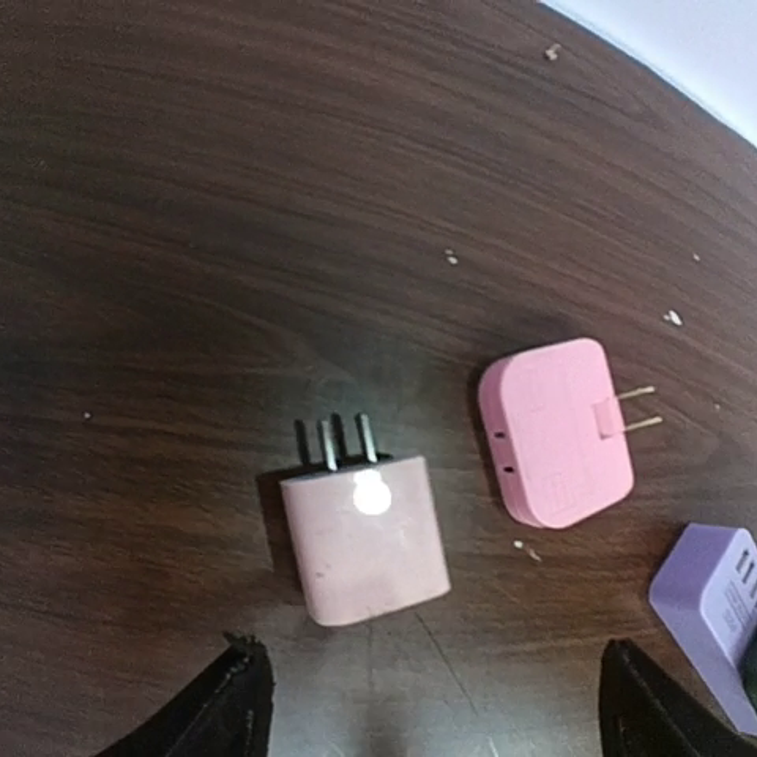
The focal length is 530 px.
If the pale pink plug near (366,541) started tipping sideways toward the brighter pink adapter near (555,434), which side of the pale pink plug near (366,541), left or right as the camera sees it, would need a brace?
right
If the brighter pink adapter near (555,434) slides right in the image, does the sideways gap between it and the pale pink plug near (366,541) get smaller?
no
